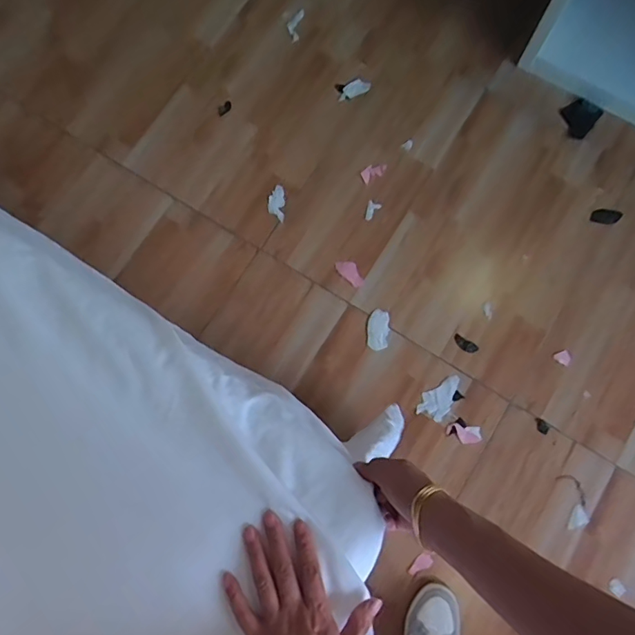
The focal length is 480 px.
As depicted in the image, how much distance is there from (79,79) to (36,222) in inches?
18.48

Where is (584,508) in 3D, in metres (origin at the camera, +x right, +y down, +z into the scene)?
(0.524, 0.374, 0.946)

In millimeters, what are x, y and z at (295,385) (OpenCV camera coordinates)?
(-46, 145, 1028)

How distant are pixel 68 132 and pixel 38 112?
0.385 feet

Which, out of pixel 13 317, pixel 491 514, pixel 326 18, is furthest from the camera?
pixel 326 18

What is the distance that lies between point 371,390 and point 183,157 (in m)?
0.766

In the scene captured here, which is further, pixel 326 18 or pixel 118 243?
pixel 326 18

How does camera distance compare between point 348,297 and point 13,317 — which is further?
point 348,297

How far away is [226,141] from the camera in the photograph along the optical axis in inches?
49.95

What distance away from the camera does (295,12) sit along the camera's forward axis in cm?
149.3

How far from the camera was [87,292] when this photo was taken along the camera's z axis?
494 millimetres

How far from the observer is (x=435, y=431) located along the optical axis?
3.211ft

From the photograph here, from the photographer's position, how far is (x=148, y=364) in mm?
463

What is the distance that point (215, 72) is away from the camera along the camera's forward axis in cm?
135.5

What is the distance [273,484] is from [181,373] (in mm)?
134

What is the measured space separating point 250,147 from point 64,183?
1.543ft

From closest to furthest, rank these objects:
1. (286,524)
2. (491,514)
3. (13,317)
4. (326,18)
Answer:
1. (286,524)
2. (13,317)
3. (491,514)
4. (326,18)

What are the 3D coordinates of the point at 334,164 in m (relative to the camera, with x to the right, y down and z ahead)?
(0.044, -0.393, 1.242)

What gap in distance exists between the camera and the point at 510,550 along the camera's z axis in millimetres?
365

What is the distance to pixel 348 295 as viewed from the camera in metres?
1.080

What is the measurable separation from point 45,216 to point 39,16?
0.738m

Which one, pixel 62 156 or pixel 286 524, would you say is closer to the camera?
pixel 286 524

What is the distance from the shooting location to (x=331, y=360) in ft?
3.380
